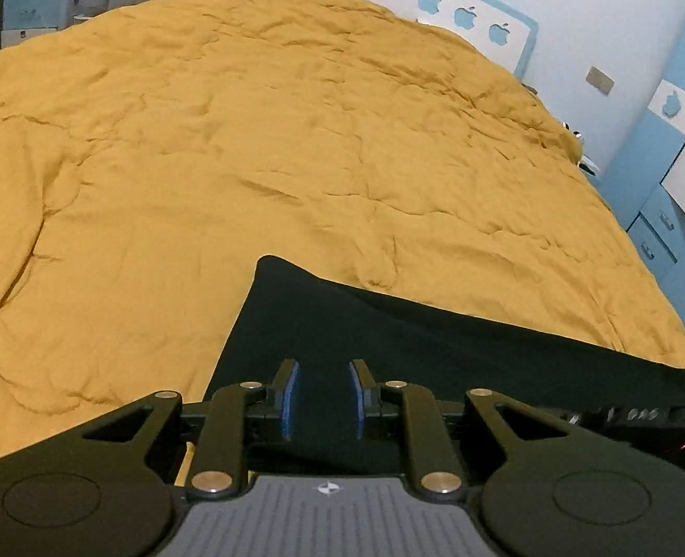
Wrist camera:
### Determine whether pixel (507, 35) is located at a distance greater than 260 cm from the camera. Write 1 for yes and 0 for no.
0

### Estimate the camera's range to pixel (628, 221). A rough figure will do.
around 159 cm

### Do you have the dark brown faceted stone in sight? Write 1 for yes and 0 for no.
0

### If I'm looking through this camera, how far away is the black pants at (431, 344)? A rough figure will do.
around 29 cm

